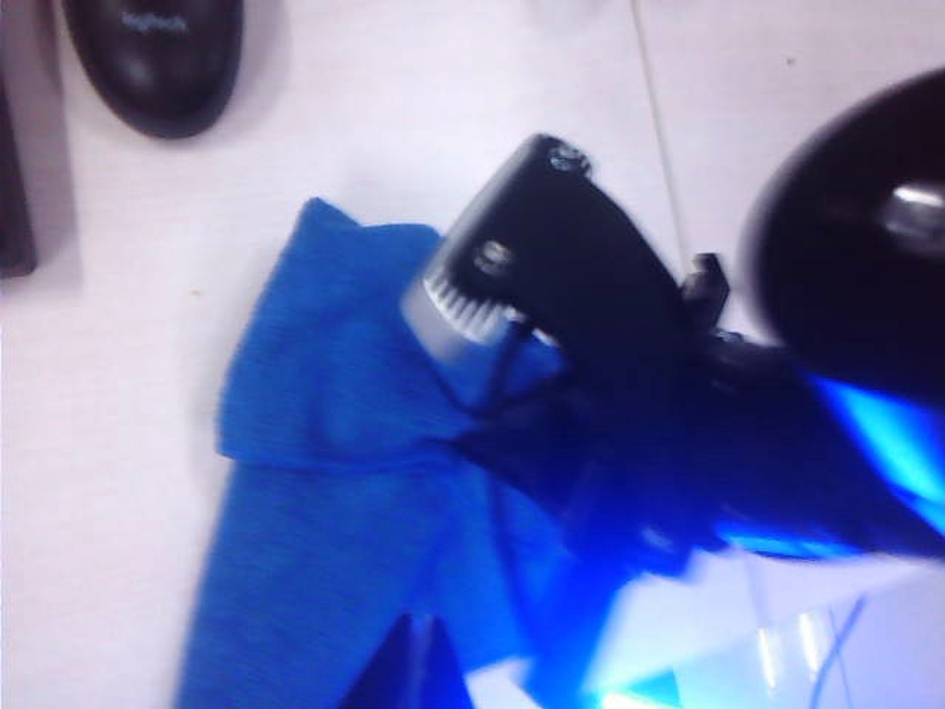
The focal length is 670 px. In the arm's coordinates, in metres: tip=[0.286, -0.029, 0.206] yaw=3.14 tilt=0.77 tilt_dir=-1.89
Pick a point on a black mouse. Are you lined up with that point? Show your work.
Black mouse: at (158, 58)
Going straight down, the gripper lands at: (324, 547)
Offset right in the image ≈ -0.074 m
Offset up in the image ≈ 0.171 m
Image right, in the arm's axes = (cos(yaw), sin(yaw)) = (cos(3.14), sin(3.14)) = (-1.000, 0.002)
Image up, in the arm's axes = (-sin(yaw), cos(yaw)) = (-0.002, -1.000)
Move = offset right × image right + offset up × image up = -0.074 × (-1.000, 0.002) + 0.171 × (-0.002, -1.000) = (0.074, -0.171) m
New position = tip + move = (0.286, -0.029) + (0.074, -0.171) = (0.360, -0.200) m
Distance to move = √(0.074² + (-0.171)²) = 0.186 m
Lined up (within 0.02 m)? 0.186 ≥ 0.02, so no
